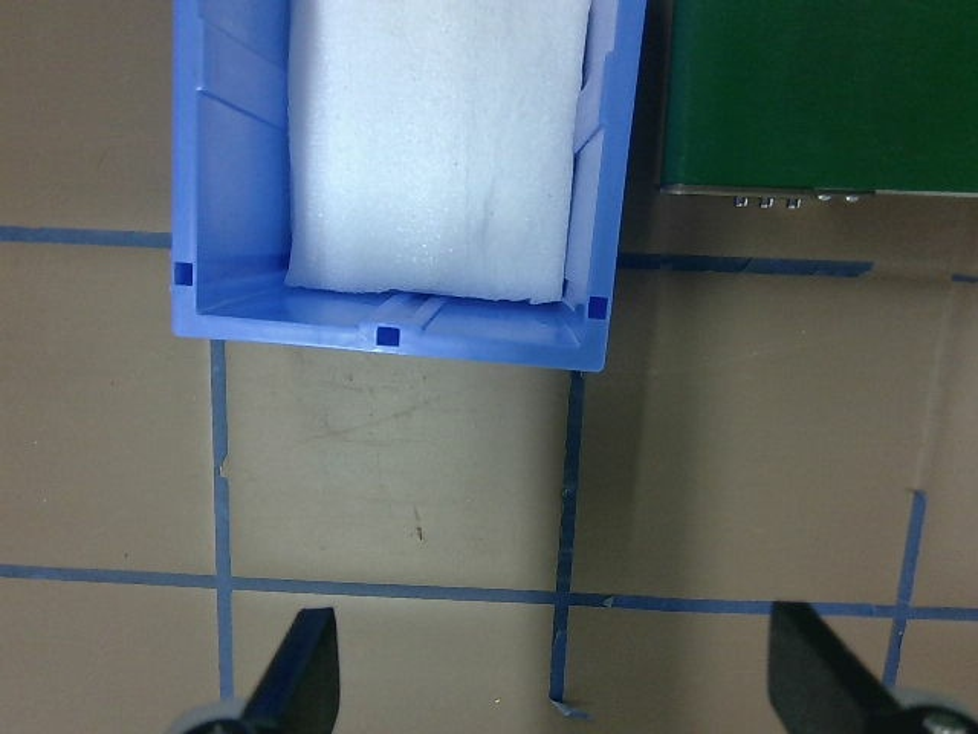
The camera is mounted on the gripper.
Prompt: Q: how far are the fingertips from the white foam?
Response: 32.4 centimetres

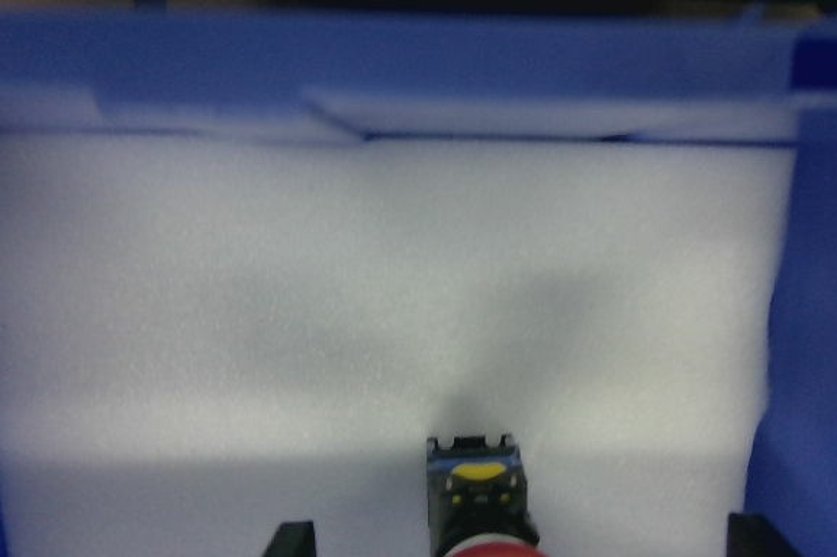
Prompt: Q: how far are the fingertips from the white foam?
Response: 11.2 centimetres

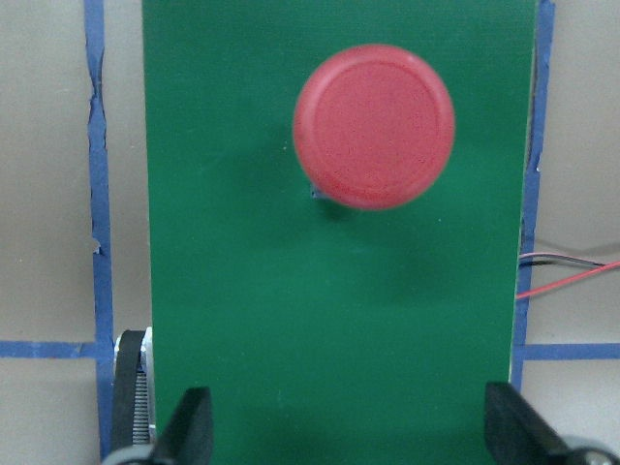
Prompt: Q: how far are the fingertips from the red cap?
Response: 9.4 centimetres

